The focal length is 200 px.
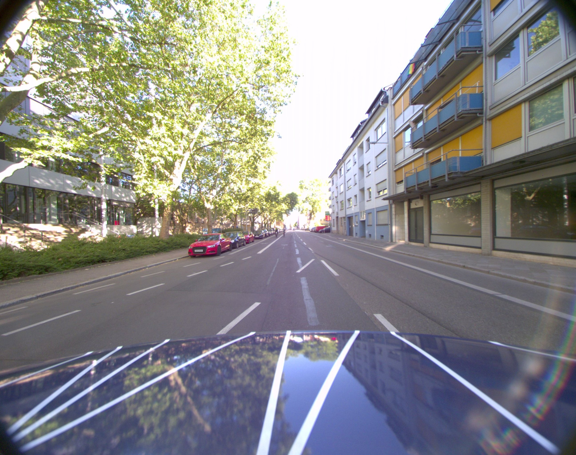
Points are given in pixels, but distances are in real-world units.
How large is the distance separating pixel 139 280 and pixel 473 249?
14.8 m

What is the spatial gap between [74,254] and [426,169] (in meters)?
19.1

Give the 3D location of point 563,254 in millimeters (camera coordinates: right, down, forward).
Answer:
(8878, 785, 6558)

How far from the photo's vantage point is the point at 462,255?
32.8 ft

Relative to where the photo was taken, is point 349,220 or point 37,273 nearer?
point 37,273

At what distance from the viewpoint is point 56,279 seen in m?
7.24

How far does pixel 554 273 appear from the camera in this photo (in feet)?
20.7

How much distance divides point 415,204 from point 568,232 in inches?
455

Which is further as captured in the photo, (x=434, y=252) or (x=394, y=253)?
(x=394, y=253)

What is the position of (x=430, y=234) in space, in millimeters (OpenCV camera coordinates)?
(8931, 268, 12817)

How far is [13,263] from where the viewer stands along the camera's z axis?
21.5 ft

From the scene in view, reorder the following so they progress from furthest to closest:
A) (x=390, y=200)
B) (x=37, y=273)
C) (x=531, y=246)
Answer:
(x=390, y=200)
(x=531, y=246)
(x=37, y=273)

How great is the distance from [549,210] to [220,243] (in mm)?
20863

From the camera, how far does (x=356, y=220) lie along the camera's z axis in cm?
2794

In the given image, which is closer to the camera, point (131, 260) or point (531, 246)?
point (531, 246)

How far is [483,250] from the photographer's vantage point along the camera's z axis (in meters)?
9.14

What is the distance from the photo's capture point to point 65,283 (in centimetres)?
683

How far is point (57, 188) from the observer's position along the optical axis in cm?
1859

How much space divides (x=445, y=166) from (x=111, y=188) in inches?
1268

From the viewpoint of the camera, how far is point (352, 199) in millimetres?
28866

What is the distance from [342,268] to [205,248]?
7.88m

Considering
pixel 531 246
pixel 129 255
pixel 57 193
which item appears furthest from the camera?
pixel 57 193

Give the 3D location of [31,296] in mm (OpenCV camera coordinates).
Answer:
(-7105, 1845, 5589)
